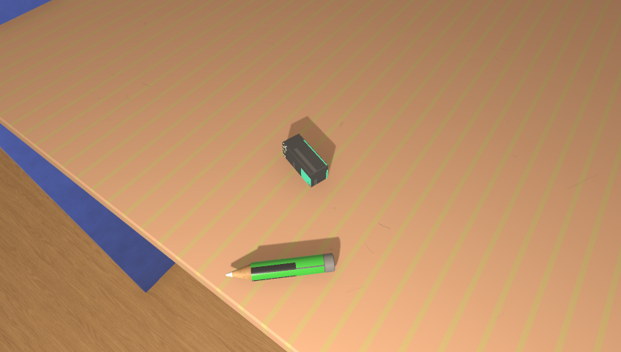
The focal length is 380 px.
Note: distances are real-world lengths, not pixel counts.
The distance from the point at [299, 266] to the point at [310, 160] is 0.118 m.
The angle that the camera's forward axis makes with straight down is 36°.
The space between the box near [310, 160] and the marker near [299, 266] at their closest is 0.083 m.
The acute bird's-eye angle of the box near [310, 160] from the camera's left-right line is 55°.
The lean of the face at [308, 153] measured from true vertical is 90°.
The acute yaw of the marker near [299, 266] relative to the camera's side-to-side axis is 7°.
